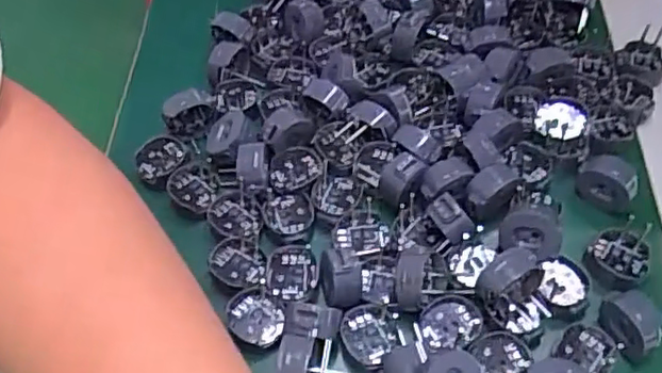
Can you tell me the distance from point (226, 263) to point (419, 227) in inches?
3.82

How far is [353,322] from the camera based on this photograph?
0.321m

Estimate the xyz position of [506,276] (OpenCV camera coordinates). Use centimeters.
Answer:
(7.7, 4.0, 30.8)

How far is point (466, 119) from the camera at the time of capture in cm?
37.8

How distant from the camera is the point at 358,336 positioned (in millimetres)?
319

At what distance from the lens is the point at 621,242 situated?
1.107ft

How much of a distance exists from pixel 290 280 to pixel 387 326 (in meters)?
0.051

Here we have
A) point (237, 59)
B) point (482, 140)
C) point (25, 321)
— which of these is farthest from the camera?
point (237, 59)

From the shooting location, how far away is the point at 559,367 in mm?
294

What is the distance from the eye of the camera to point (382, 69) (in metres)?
0.418

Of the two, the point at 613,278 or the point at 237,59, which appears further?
the point at 237,59

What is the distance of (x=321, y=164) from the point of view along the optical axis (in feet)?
1.215

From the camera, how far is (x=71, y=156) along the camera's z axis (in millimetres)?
314

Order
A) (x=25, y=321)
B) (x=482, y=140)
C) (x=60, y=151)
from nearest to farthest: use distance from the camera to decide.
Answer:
(x=25, y=321) → (x=60, y=151) → (x=482, y=140)

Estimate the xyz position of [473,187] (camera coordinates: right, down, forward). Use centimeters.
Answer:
(7.1, 0.0, 34.9)

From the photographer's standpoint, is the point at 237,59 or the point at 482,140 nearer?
the point at 482,140

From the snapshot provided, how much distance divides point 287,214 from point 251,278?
0.130 feet

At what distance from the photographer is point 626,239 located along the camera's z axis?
337mm

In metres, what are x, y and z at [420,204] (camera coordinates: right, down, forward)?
(0.045, 0.009, 0.354)

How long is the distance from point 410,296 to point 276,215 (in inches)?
3.20

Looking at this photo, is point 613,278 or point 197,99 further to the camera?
point 197,99

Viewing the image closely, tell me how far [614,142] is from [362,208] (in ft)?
0.458
